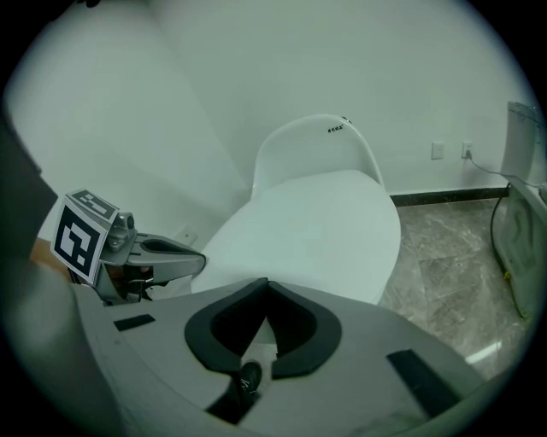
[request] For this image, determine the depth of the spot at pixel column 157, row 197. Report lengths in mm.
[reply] 471
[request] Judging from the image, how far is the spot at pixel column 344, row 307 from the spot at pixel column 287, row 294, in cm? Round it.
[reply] 4
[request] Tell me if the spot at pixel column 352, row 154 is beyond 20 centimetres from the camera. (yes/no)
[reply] yes
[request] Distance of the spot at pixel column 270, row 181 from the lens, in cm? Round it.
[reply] 46
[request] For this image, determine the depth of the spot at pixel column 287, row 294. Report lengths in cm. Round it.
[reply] 9
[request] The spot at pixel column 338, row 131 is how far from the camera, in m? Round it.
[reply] 0.30
